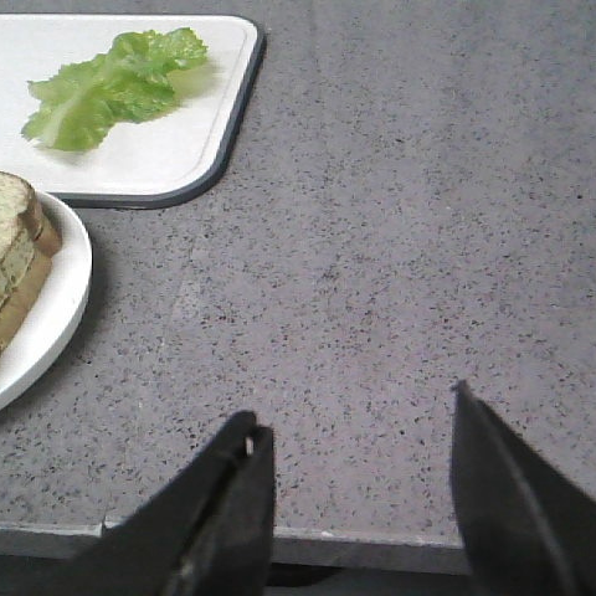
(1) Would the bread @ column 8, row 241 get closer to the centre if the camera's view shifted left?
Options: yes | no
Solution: yes
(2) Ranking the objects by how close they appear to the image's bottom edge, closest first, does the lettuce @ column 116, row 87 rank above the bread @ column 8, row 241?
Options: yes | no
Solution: no
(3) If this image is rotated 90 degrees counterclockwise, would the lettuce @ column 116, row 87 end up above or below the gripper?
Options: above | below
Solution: below
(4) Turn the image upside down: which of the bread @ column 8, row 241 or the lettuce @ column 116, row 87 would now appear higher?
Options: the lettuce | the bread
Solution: the bread
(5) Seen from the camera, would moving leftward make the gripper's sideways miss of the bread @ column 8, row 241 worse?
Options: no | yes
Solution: no
